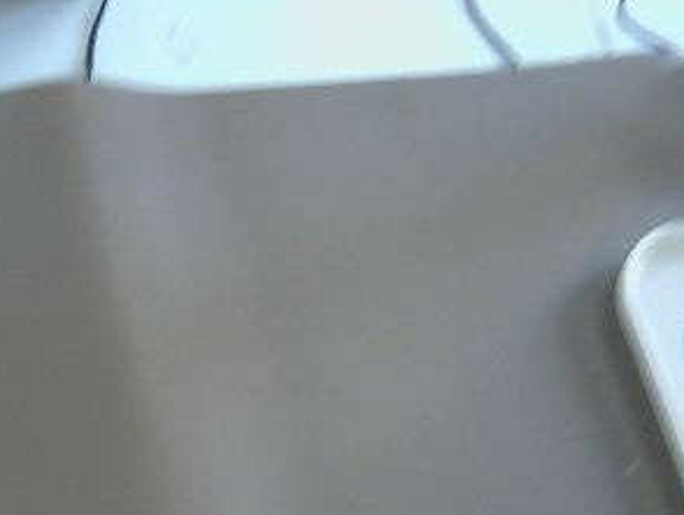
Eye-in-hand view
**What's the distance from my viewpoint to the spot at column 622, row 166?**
The camera is 50.6 cm from the spot at column 622, row 166.

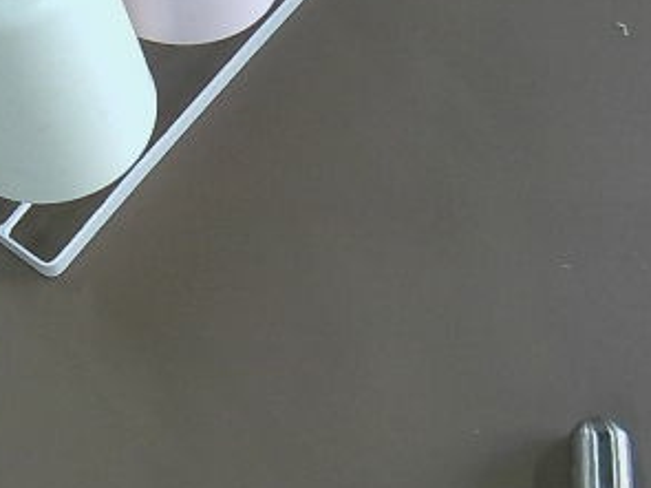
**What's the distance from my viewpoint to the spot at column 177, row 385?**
The camera is 41.5 cm from the spot at column 177, row 385.

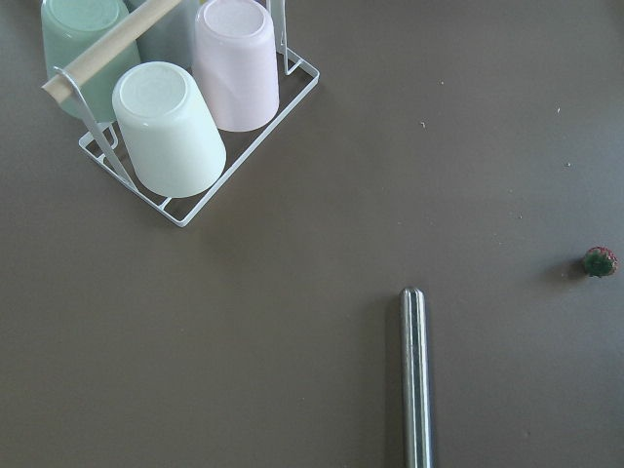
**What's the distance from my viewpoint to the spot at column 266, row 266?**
The camera is 44.5 cm from the spot at column 266, row 266.

